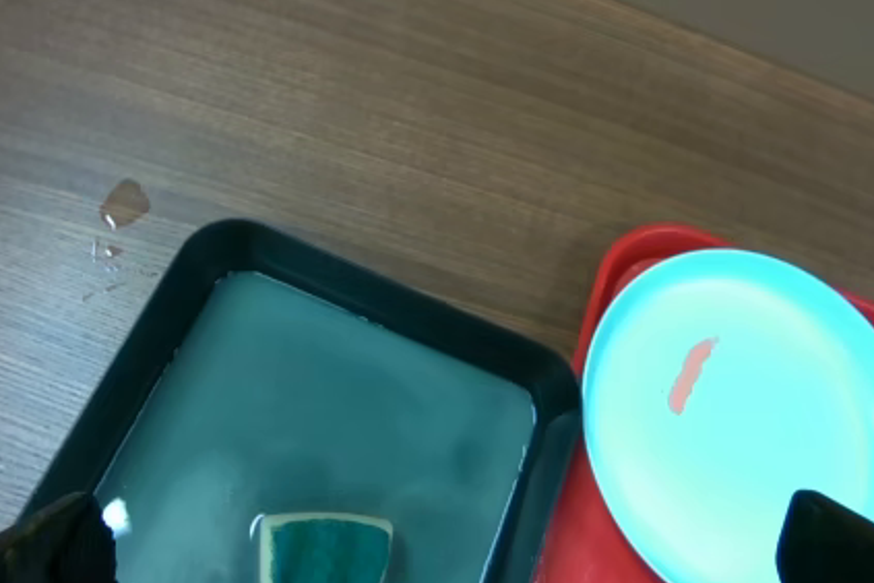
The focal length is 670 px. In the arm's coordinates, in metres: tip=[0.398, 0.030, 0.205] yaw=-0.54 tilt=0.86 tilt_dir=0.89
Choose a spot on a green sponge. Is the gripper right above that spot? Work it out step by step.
Green sponge: at (325, 557)
Going straight down, the gripper lands at: (360, 556)
Offset right in the image ≈ -0.014 m
Offset up in the image ≈ 0.000 m
Image right, in the arm's axes = (cos(yaw), sin(yaw)) = (cos(-0.54), sin(-0.54)) = (0.858, -0.514)
Image up, in the arm's axes = (-sin(yaw), cos(yaw)) = (0.514, 0.858)
Move = offset right × image right + offset up × image up = -0.014 × (0.858, -0.514) + 0.000 × (0.514, 0.858) = (-0.012, 0.007) m
Target = tip + move = (0.398, 0.030) + (-0.012, 0.007) = (0.386, 0.037) m
Length of the move = √((-0.012)² + 0.007²) = 0.014 m
Lined up (within 0.02 m)? 0.014 < 0.02, so yes
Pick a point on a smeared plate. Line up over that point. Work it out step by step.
Smeared plate: at (732, 342)
Going straight down, the gripper lands at: (360, 556)
Offset right in the image ≈ 0.192 m
Offset up in the image ≈ 0.109 m
Image right, in the arm's axes = (cos(yaw), sin(yaw)) = (cos(-0.54), sin(-0.54)) = (0.858, -0.514)
Image up, in the arm's axes = (-sin(yaw), cos(yaw)) = (0.514, 0.858)
Move = offset right × image right + offset up × image up = 0.192 × (0.858, -0.514) + 0.109 × (0.514, 0.858) = (0.221, -0.005) m
Target = tip + move = (0.398, 0.030) + (0.221, -0.005) = (0.619, 0.025) m
Length of the move = √(0.221² + (-0.005)²) = 0.221 m
Already lined up (within 0.02 m)? 0.221 ≥ 0.02, so no
